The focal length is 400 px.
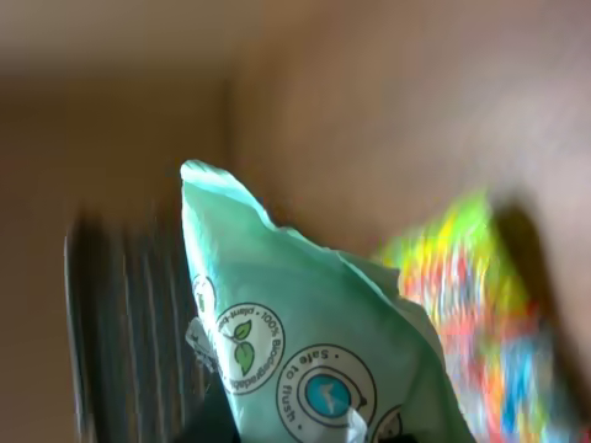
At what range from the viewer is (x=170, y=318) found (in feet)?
1.373

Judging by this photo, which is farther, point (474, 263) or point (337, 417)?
point (474, 263)

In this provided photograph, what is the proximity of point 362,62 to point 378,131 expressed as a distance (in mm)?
74

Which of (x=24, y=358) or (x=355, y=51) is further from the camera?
(x=24, y=358)

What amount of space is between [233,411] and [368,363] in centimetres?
2.3

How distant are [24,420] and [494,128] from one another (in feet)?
3.073

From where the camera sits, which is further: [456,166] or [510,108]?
[456,166]

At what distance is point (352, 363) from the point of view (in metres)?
0.065

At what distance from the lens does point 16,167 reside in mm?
729

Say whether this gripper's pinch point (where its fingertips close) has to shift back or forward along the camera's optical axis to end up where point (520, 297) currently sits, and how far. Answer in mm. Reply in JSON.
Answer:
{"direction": "forward", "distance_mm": 138}

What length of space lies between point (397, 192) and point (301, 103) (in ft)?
0.732

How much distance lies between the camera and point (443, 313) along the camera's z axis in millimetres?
266

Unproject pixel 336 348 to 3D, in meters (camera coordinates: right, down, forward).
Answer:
(0.007, 0.021, 0.066)

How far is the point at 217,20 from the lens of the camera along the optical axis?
669 mm

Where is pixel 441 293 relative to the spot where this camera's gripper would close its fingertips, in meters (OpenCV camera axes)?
(0.098, 0.014, 0.172)

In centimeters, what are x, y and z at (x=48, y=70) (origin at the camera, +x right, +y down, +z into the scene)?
(-45.7, -28.0, 73.8)

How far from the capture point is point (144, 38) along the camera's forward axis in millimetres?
707

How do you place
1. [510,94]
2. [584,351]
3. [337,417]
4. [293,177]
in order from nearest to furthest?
[337,417], [584,351], [510,94], [293,177]

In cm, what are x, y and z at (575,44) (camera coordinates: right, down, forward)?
(15.3, -9.6, 21.4)

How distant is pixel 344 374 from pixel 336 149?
40.2cm

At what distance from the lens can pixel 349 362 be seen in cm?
6.5

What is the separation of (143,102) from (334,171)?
527mm

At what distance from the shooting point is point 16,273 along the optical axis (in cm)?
74.2

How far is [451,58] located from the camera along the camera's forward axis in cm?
29.3

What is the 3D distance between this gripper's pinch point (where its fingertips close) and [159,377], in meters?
0.375

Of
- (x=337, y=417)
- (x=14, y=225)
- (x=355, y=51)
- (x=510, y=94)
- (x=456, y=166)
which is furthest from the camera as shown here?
(x=14, y=225)

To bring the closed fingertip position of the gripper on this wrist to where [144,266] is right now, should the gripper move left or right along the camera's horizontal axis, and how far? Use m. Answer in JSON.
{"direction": "left", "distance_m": 0.157}
